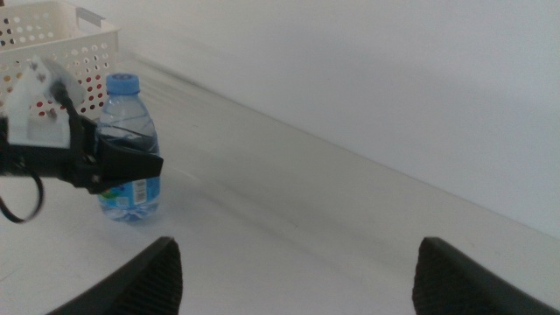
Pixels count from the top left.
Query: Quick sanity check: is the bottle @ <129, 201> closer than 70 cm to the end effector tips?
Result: Yes.
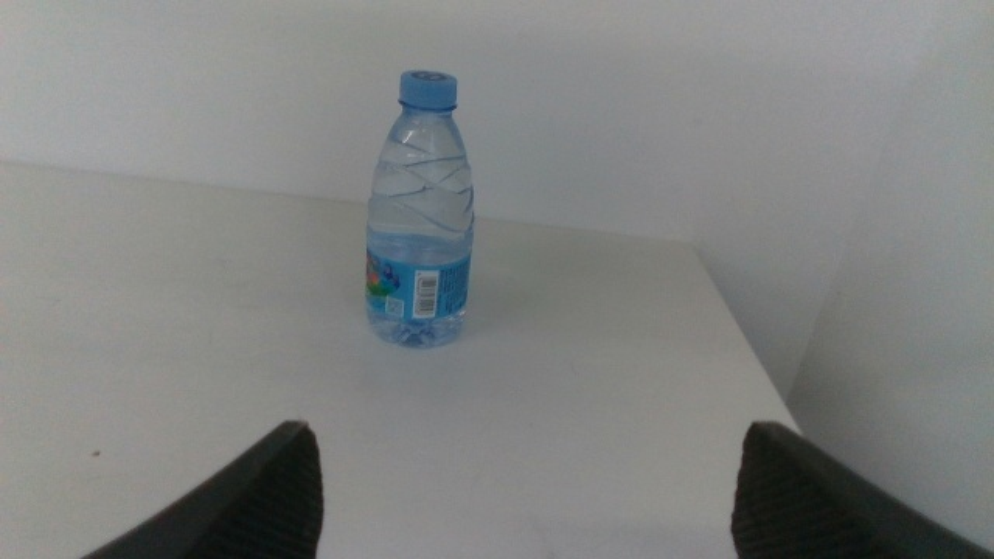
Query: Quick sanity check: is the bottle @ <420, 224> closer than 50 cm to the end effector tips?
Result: Yes.
